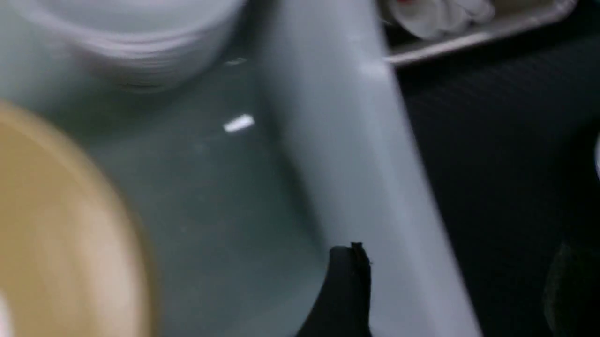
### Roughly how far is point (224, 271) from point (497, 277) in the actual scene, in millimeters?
Approx. 239 mm

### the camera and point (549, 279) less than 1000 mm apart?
Yes

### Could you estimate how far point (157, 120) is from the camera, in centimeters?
Approx. 32 cm

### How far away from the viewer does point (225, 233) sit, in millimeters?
Approx. 324 mm

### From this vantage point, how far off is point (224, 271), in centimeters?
Approx. 32 cm

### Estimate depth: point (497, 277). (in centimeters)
Approx. 38 cm

